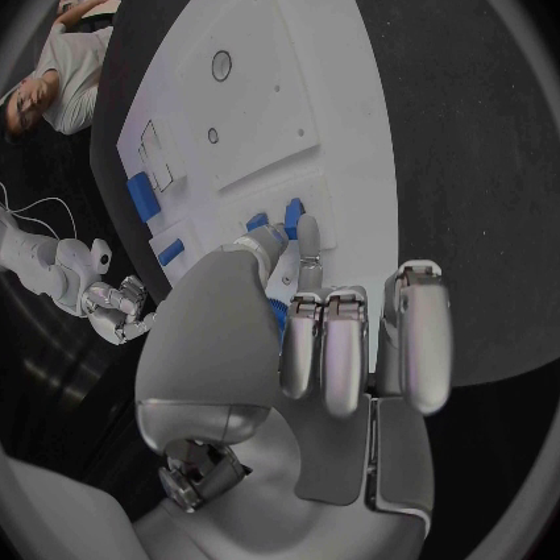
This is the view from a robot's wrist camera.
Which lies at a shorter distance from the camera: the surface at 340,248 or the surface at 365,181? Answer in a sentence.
The surface at 365,181 is closer.

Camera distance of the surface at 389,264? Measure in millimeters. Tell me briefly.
Around 132mm.

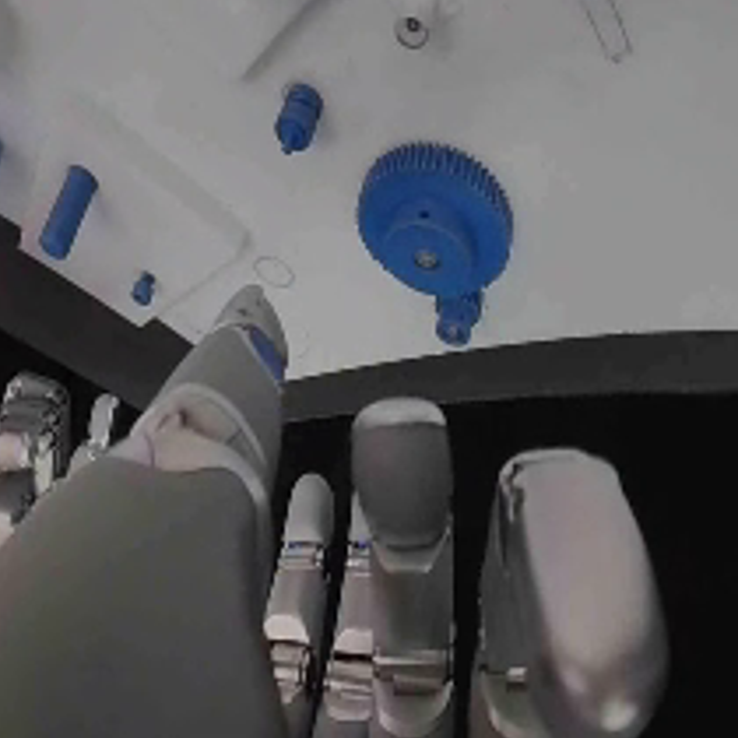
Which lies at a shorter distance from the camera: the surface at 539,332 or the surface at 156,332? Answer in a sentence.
The surface at 539,332 is closer.

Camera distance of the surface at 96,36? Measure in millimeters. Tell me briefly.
Around 152mm.

